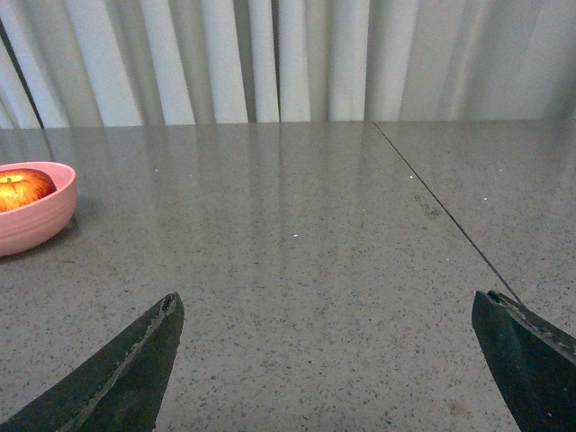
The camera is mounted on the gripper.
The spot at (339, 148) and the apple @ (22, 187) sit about 0.425 m from each other.
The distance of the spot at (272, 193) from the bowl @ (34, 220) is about 0.245 m.
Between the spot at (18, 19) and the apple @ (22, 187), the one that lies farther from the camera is the spot at (18, 19).
